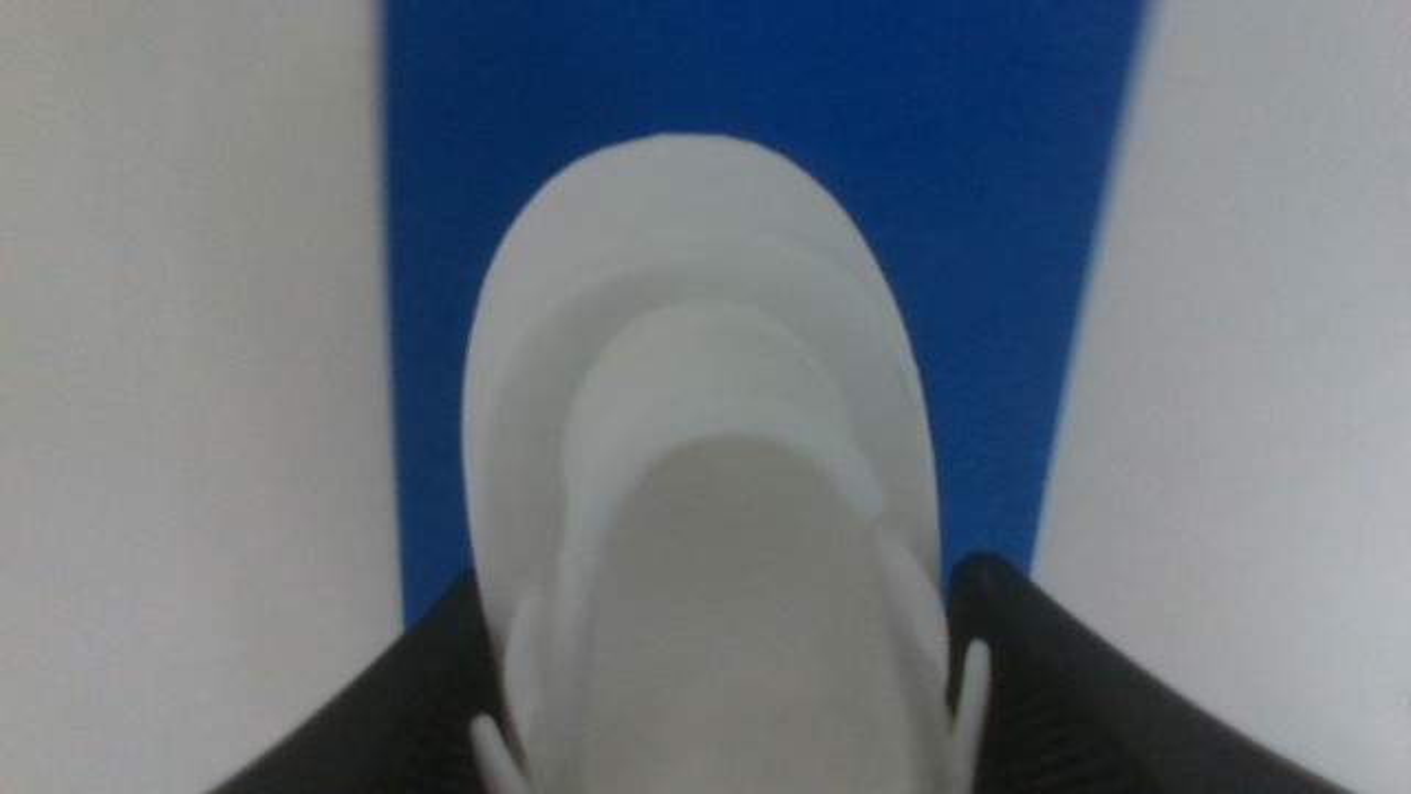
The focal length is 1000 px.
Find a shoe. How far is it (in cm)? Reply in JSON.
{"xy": [697, 440], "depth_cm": 13.8}
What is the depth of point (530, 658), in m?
0.140
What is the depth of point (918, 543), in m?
0.161
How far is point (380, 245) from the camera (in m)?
0.155
